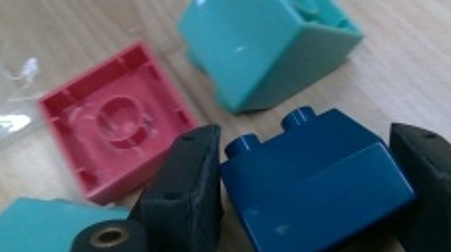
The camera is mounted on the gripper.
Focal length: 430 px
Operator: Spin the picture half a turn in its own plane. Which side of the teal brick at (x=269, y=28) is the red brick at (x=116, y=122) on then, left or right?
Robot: right
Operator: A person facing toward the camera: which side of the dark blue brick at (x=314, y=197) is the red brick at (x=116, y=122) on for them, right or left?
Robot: right
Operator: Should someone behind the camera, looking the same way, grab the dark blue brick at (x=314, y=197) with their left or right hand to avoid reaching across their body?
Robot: right
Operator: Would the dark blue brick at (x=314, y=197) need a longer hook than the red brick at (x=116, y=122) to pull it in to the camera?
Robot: no
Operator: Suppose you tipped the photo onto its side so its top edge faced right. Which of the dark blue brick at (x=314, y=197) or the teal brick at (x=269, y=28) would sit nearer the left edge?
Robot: the dark blue brick
